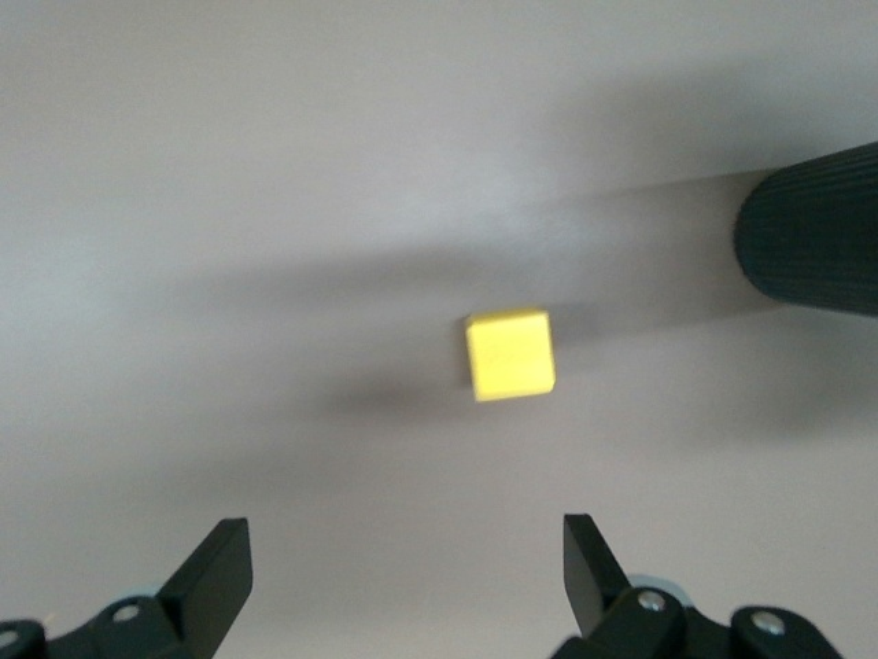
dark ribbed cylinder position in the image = x=810, y=227
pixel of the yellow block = x=509, y=354
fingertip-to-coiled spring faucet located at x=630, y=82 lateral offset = can't see any coiled spring faucet
